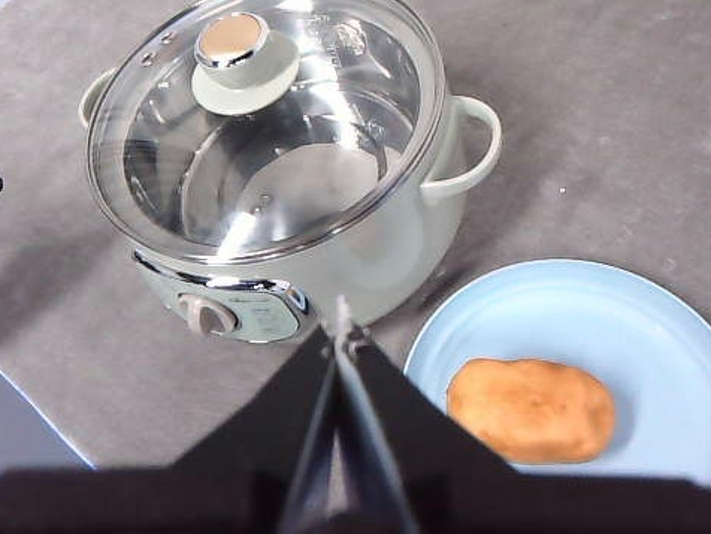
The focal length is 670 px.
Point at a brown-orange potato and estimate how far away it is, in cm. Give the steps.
Location: (532, 410)
Edge pixels: (529, 462), (532, 359)
Size in pixels = √((532 - 529)² + (462 - 359)²) = 103 px
Actual size ≈ 5.6 cm
Distance = focal length × actual size / size in pixels = 670 × 5.6 / 103 = 36.4 cm
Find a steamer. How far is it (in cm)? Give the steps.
Location: (372, 258)
Edge pixels: (143, 272), (436, 42)
Size in pixels = √((436 - 143)² + (272 - 42)²) = 372 px
Actual size ≈ 23.8 cm
Distance = focal length × actual size / size in pixels = 670 × 23.8 / 372 = 42.9 cm
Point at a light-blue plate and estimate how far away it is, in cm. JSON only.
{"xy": [686, 347], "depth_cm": 41.5}
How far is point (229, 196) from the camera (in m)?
0.551
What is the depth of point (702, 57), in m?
0.541
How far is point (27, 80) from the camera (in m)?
0.738
